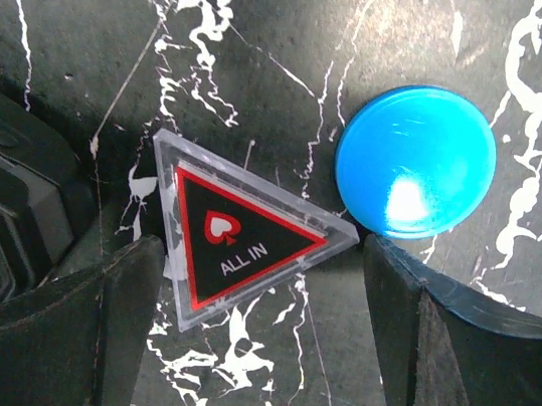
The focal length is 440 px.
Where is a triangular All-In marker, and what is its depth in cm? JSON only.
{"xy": [251, 233], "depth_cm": 14.4}
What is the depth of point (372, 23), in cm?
12.5
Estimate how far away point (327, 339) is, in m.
0.168
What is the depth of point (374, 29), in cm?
12.5
